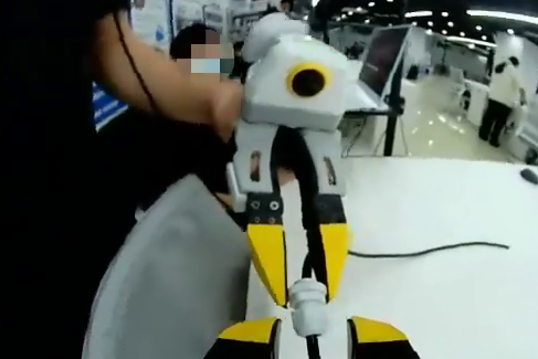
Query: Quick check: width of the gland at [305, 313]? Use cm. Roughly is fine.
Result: The gland at [305, 313]: about 2 cm.
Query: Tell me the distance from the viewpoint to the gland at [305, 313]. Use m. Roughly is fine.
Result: 0.11 m.
